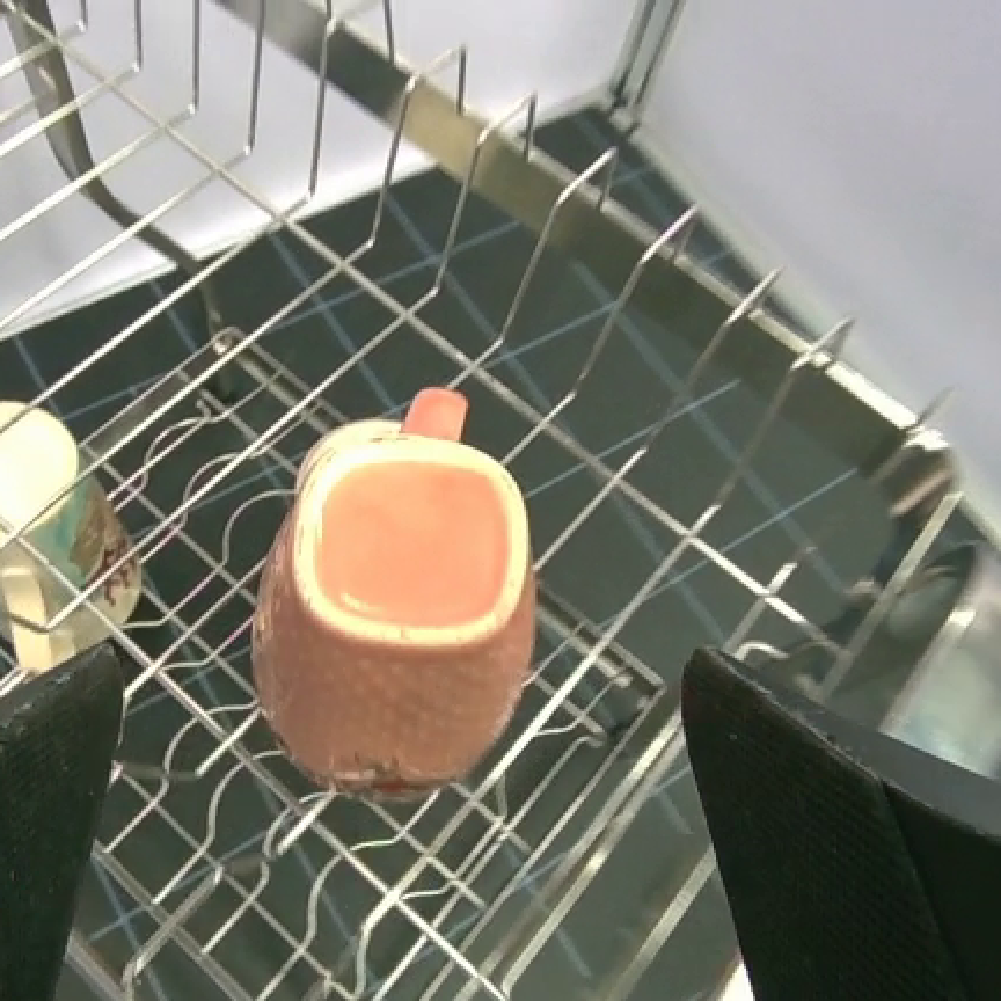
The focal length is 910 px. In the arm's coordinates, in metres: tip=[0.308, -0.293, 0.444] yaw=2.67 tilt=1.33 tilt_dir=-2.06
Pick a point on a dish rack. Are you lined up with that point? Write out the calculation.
Dish rack: pixel (411, 960)
Going straight down, the gripper lands at: (386, 729)
Error right in the picture ≈ 0.044 m
Error up in the picture ≈ -0.028 m
Picture right, in the arm's axes = (cos(yaw), sin(yaw)) = (cos(2.67), sin(2.67)) = (-0.891, 0.454)
Picture up, in the arm's axes = (-sin(yaw), cos(yaw)) = (-0.454, -0.891)
Move = error right × picture right + error up × picture up = 0.044 × (-0.891, 0.454) + (-0.028) × (-0.454, -0.891) = (-0.026, 0.045) m
New position = tip + move = (0.308, -0.293) + (-0.026, 0.045) = (0.282, -0.248) m
Distance to move = √((-0.026)² + 0.045²) = 0.052 m
Lined up (within 0.02 m)? 0.052 ≥ 0.02, so no
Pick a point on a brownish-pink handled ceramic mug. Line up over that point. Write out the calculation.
Brownish-pink handled ceramic mug: pixel (397, 585)
Going straight down, the gripper lands at: (386, 729)
Error right in the picture ≈ 0.000 m
Error up in the picture ≈ 0.019 m
Picture right, in the arm's axes = (cos(yaw), sin(yaw)) = (cos(2.67), sin(2.67)) = (-0.891, 0.454)
Picture up, in the arm's axes = (-sin(yaw), cos(yaw)) = (-0.454, -0.891)
Move = error right × picture right + error up × picture up = 0.000 × (-0.891, 0.454) + 0.019 × (-0.454, -0.891) = (-0.009, -0.017) m
New position = tip + move = (0.308, -0.293) + (-0.009, -0.017) = (0.299, -0.310) m
Distance to move = √((-0.009)² + (-0.017)²) = 0.019 m
Lined up already (within 0.02 m)? 0.019 < 0.02, so yes
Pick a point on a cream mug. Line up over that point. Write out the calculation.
Cream mug: pixel (10, 457)
Going straight down, the gripper lands at: (386, 729)
Error right in the picture ≈ -0.163 m
Error up in the picture ≈ 0.178 m
Picture right, in the arm's axes = (cos(yaw), sin(yaw)) = (cos(2.67), sin(2.67)) = (-0.891, 0.454)
Picture up, in the arm's axes = (-sin(yaw), cos(yaw)) = (-0.454, -0.891)
Move = error right × picture right + error up × picture up = -0.163 × (-0.891, 0.454) + 0.178 × (-0.454, -0.891) = (0.064, -0.233) m
New position = tip + move = (0.308, -0.293) + (0.064, -0.233) = (0.372, -0.526) m
Distance to move = √(0.064² + (-0.233)²) = 0.242 m
Lined up already (within 0.02 m)? 0.242 ≥ 0.02, so no
